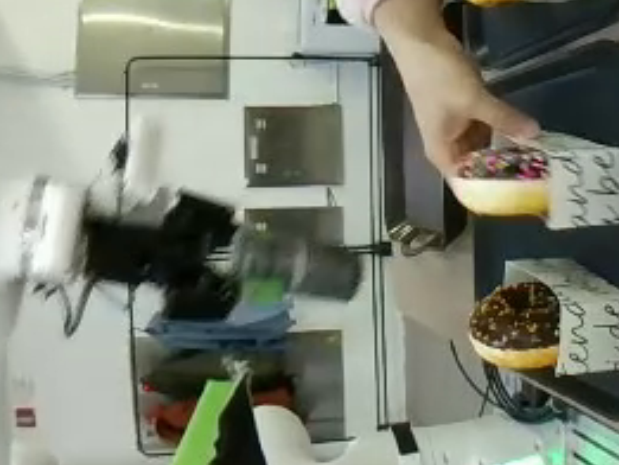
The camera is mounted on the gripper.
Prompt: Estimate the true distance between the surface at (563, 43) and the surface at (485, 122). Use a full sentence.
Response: The estimated distance from the surface at (485, 122) to the surface at (563, 43) is 0.090 metres.

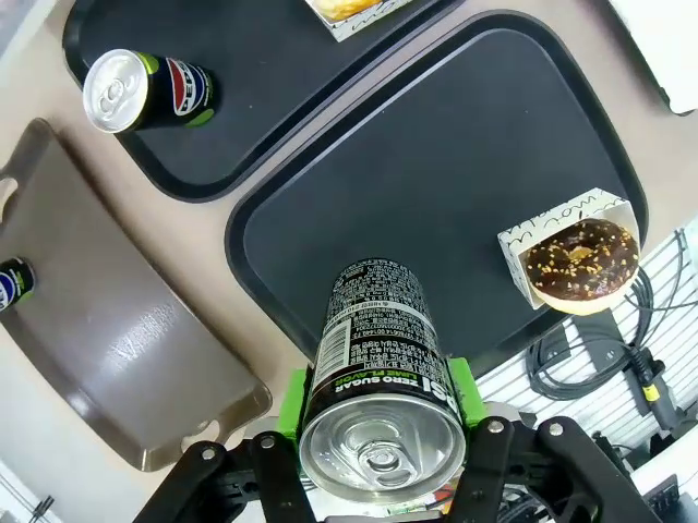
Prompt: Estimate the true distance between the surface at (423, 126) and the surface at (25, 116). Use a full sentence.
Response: The estimated distance from the surface at (25, 116) to the surface at (423, 126) is 0.423 metres.

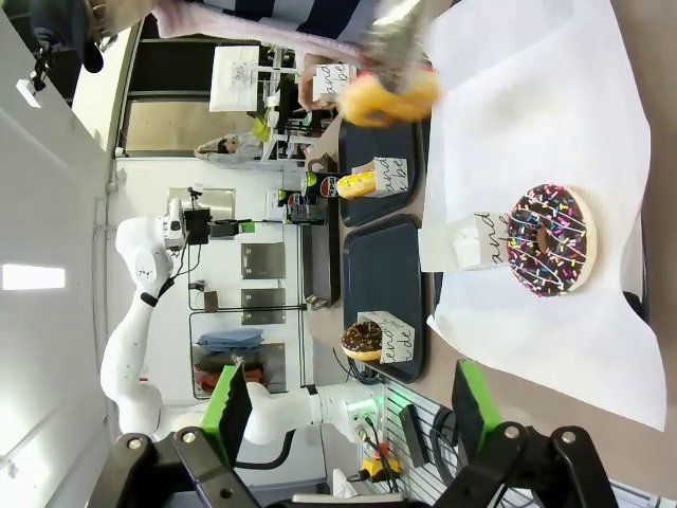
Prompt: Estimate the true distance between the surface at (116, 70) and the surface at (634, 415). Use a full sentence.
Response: The estimated distance from the surface at (634, 415) to the surface at (116, 70) is 4.101 metres.

